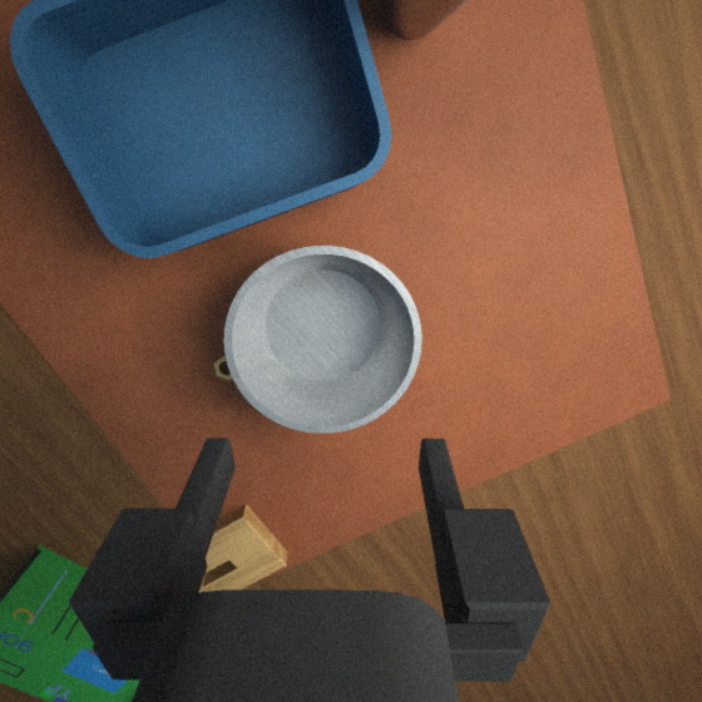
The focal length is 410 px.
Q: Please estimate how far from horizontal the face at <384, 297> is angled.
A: about 62°
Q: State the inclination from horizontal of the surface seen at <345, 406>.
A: about 74°
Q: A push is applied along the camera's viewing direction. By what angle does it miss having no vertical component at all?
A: about 70°
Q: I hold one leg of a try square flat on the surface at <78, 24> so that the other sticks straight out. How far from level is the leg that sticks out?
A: about 0°
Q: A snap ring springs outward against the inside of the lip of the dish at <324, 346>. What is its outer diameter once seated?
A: about 9 centimeters
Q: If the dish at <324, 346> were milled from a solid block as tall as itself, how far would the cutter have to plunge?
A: about 3 centimeters
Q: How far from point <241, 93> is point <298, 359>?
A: about 13 centimeters
